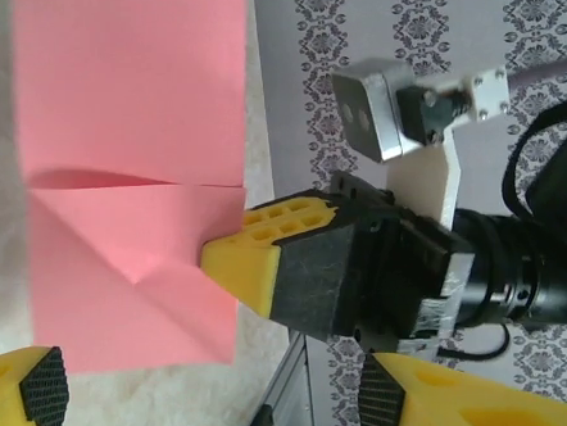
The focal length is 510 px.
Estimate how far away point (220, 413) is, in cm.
50.9
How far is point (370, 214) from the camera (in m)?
0.220
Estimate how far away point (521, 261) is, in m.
0.237
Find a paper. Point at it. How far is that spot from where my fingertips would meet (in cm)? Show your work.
Where the fingertips would meet: at (214, 374), depth ≈ 9.4 cm
Paper: at (131, 28), depth ≈ 20.4 cm
Ahead = object depth - fingertip depth = 20.4 - 9.4 = 11.0 cm
Right of the fingertips ≈ -3.2 cm
Down from the fingertips ≈ -10.0 cm
Distance = √(ahead² + right² + down²) = √(11.0² + (-3.2)² + (-10.0)²) = 15.2 cm
